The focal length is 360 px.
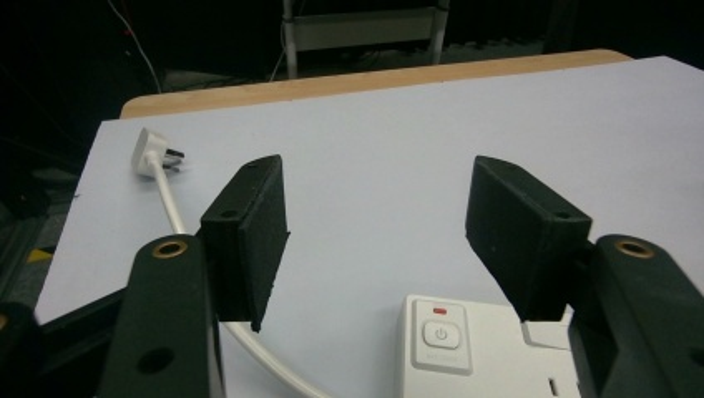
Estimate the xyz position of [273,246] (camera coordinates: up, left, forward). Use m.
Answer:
(-0.013, 0.021, 0.096)

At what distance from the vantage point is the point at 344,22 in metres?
1.796

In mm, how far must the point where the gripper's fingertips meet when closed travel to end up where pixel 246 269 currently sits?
49

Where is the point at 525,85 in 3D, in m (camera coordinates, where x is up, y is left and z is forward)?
(0.157, -0.239, 0.494)

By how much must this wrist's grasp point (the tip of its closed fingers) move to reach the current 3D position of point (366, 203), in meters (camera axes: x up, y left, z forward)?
(-0.001, -0.002, 0.193)

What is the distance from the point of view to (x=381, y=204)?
0.302 m

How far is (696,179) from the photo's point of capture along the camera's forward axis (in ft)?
1.110

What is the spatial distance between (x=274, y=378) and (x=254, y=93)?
390 millimetres

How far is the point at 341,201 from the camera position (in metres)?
0.305

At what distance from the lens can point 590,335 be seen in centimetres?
7.3

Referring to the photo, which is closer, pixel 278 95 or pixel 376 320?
pixel 376 320

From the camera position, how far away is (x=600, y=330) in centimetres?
7.1

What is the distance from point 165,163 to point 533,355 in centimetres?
31.8

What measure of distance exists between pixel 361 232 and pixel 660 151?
1.114 ft

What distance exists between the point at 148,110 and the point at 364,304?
39.2cm

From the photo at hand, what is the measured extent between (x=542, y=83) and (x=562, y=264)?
0.509 meters

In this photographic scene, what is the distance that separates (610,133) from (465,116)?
159 mm

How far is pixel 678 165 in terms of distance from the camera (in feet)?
1.170

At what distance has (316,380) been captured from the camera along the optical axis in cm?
19.5

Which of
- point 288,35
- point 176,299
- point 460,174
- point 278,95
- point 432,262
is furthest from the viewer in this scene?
point 288,35

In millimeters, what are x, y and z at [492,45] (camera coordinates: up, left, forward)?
(1098, -999, 2556)

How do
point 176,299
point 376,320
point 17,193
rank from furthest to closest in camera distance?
point 17,193 → point 376,320 → point 176,299

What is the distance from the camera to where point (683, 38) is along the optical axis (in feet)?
3.329

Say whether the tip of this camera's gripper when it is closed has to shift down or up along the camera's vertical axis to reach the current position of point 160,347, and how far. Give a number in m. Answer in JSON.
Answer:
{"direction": "down", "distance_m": 0.020}

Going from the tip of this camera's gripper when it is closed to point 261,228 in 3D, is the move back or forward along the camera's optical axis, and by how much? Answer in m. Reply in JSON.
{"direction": "back", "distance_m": 0.026}

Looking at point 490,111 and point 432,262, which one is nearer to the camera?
point 432,262

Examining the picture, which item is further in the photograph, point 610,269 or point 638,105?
point 638,105
